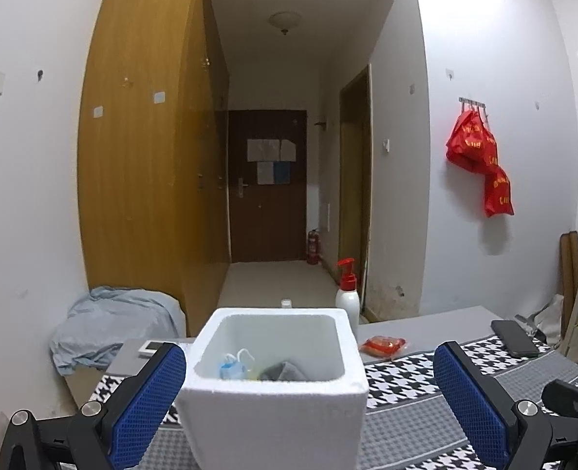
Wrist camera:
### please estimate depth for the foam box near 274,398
It's 0.22 metres away.

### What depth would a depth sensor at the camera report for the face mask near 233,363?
About 0.33 metres.

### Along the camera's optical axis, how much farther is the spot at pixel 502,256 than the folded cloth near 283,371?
About 1.16 metres further away.

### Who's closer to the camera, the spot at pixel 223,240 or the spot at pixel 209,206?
The spot at pixel 209,206 is nearer.

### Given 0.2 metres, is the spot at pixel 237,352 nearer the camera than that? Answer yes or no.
no

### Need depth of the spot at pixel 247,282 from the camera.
That's 3.27 metres.

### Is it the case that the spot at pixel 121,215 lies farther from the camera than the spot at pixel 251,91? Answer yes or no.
no

